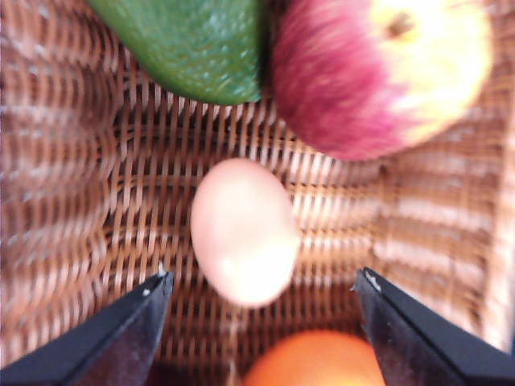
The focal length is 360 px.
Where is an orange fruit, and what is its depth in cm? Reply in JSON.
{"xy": [311, 358], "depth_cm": 14.7}
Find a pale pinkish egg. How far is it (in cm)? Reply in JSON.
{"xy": [245, 239], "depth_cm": 13.5}
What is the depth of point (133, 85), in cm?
15.9
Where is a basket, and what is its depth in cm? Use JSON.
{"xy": [108, 154], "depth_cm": 15.5}
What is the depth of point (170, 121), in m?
0.166
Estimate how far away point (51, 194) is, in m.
0.132
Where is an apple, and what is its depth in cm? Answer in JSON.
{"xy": [372, 75], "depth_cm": 10.5}
